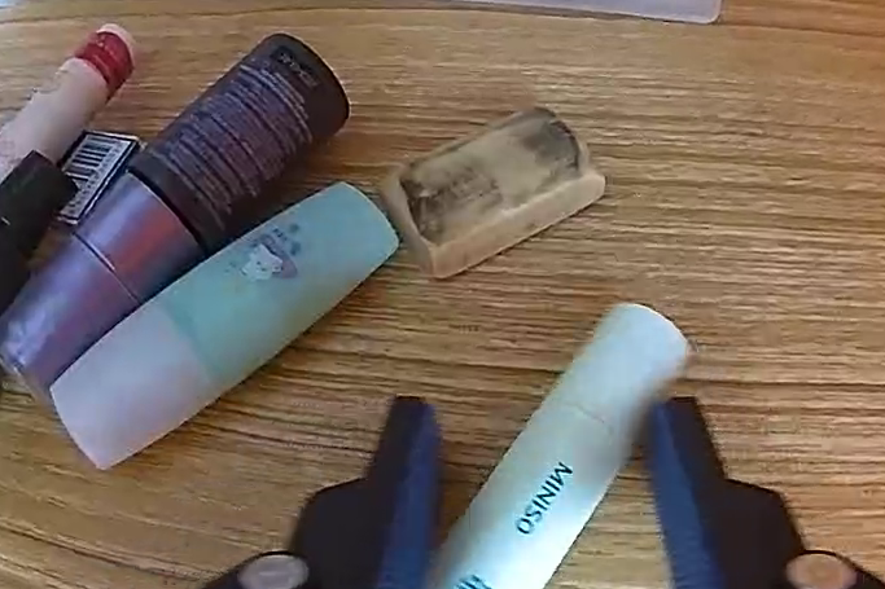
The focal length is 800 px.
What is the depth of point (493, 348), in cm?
14.2
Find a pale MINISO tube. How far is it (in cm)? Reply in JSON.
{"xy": [538, 509], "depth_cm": 11.1}
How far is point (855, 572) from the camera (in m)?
0.075
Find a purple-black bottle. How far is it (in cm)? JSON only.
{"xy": [191, 211], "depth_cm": 14.0}
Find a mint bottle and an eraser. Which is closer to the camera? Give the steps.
Mint bottle: pixel (228, 326), depth ≈ 13.0 cm
Eraser: pixel (495, 183), depth ≈ 15.3 cm
Compare the depths: 13.0 < 15.3
Answer: mint bottle
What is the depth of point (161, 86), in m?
0.194
